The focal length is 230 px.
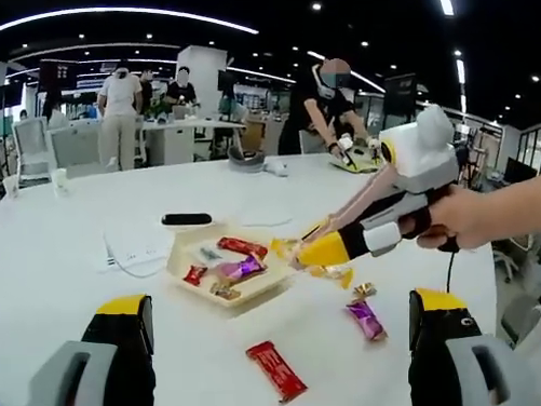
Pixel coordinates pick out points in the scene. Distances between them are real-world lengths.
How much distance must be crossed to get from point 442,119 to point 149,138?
3.14 metres

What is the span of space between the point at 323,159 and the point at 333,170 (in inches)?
10.24

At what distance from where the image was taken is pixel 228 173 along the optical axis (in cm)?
90.8

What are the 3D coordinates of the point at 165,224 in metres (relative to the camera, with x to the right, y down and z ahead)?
(-0.236, 0.050, 0.477)

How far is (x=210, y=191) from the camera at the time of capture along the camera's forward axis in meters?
0.71

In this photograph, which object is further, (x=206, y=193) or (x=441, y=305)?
(x=206, y=193)

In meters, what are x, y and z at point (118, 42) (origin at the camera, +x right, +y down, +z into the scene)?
(-3.595, -3.620, 3.404)

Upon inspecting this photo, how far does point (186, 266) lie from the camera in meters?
0.37

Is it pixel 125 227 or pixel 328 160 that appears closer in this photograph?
pixel 125 227

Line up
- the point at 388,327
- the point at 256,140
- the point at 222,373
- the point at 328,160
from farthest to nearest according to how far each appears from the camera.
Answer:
the point at 256,140
the point at 328,160
the point at 388,327
the point at 222,373

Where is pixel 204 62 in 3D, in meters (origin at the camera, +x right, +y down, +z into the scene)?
(-1.703, -3.532, 4.817)

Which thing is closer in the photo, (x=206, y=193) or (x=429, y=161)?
(x=429, y=161)

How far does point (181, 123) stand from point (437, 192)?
3.03 meters

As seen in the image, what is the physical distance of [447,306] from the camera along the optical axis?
0.236ft

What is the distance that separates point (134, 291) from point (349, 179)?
0.97 m

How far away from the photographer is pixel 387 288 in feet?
1.20

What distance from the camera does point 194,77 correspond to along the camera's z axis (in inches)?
190.16

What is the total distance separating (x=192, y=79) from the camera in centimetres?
481.4

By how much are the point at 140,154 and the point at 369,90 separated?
5.46 meters

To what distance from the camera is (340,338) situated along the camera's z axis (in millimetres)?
268

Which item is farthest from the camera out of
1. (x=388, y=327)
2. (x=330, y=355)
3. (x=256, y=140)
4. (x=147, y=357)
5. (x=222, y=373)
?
(x=256, y=140)

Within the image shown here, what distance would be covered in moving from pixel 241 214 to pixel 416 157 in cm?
47.0

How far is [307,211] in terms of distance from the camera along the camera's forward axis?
655mm
